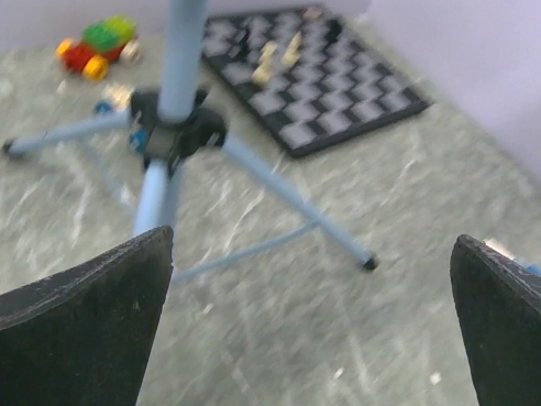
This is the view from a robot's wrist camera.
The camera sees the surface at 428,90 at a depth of 84.5 cm.
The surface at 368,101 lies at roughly 74.0 cm from the camera.
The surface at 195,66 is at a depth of 26.4 cm.
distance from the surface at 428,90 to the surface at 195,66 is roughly 68.4 cm
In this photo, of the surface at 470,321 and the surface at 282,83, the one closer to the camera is the surface at 470,321.
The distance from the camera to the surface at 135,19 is 72.5 cm.
